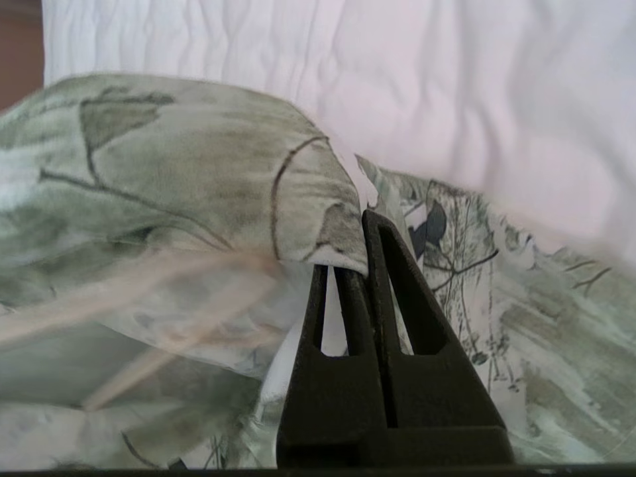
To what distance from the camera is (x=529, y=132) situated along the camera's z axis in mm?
190

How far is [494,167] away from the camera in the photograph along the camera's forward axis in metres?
0.200

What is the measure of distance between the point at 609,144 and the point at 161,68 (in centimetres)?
40.4

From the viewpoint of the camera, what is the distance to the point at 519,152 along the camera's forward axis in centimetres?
19.3

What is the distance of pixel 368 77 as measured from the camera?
0.806 ft

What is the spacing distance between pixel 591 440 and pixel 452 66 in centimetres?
18.3

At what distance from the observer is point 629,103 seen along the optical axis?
0.168m

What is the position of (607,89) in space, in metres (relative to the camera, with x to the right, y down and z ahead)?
(0.119, -0.061, 0.172)

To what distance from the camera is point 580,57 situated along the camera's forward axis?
6.98 inches

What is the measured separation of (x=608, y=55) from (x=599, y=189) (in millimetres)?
55

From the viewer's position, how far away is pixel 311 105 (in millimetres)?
285

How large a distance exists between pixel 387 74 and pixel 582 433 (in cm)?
20.0

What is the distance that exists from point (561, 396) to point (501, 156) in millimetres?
112

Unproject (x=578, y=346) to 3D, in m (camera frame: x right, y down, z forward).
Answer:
(0.113, 0.047, 0.181)

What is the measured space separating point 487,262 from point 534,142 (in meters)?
0.059

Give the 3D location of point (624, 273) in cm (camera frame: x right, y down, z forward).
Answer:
(12.2, 1.4, 16.7)

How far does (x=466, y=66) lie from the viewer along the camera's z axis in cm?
20.6

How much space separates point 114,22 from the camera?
49.5 centimetres
